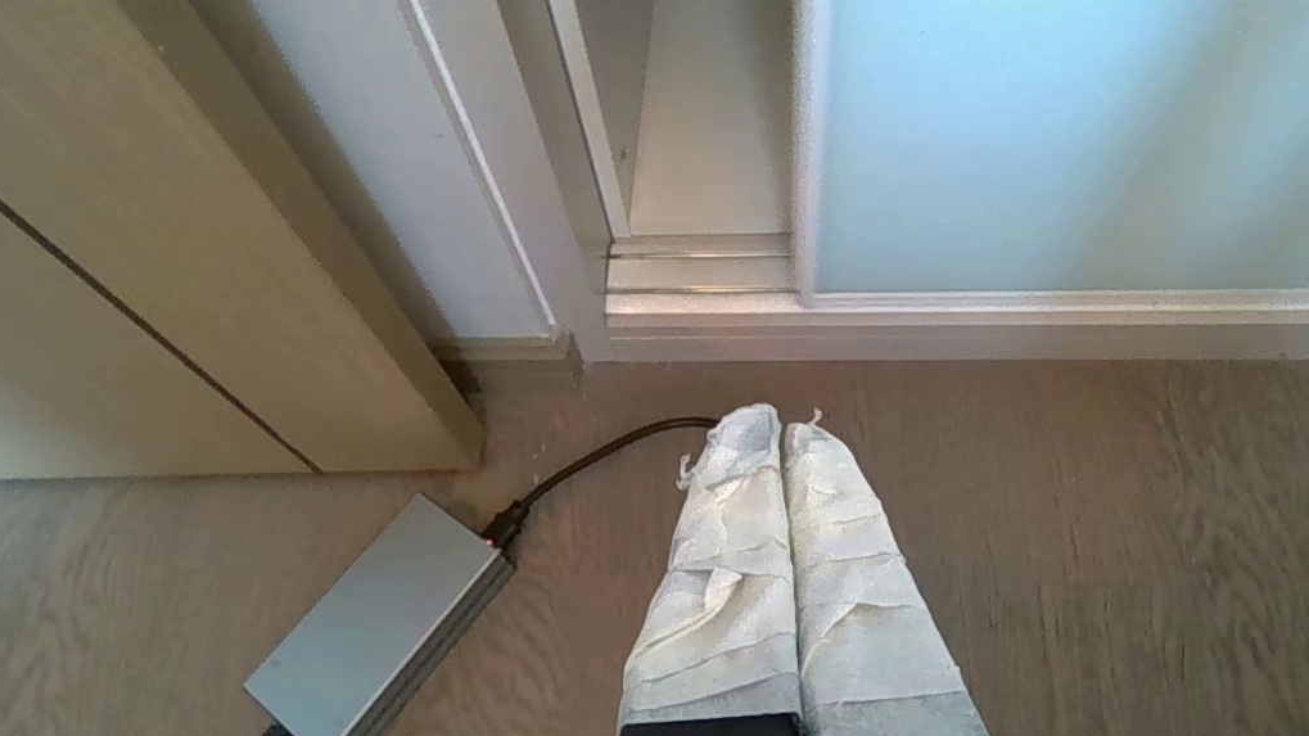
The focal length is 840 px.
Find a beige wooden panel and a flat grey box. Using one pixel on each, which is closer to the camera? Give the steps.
Beige wooden panel: pixel (102, 257), depth ≈ 49.1 cm
Flat grey box: pixel (377, 628), depth ≈ 67.7 cm
Depths: 49.1 < 67.7
Closer to the camera: beige wooden panel
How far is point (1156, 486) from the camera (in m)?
0.740
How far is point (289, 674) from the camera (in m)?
0.662
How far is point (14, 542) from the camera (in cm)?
81.1
